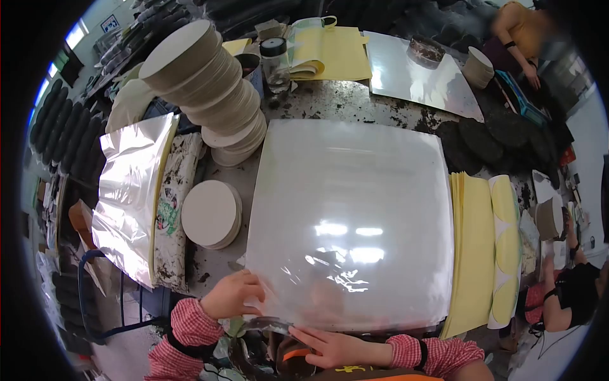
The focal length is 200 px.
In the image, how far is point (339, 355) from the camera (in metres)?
0.258

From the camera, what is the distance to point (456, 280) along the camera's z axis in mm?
397

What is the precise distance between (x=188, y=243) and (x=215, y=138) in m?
0.286

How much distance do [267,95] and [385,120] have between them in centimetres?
38.7

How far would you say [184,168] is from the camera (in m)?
0.425

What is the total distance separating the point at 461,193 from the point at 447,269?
21.2cm

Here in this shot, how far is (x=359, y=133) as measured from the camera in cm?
49.8

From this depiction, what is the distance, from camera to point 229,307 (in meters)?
0.284

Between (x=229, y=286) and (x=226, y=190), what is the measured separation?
20.3cm

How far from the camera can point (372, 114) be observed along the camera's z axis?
1.765 ft

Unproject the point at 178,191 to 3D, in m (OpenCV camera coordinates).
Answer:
(-0.362, -0.019, 0.410)

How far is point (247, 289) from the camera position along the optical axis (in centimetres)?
31.8

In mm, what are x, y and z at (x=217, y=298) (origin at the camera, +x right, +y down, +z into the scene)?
(-181, 176, 281)

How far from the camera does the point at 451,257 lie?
399 mm

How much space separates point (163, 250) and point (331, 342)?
449 mm

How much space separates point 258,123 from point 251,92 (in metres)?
0.092

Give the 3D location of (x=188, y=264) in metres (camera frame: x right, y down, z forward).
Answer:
(-0.351, 0.178, 0.421)

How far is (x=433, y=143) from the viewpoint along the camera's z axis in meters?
0.476
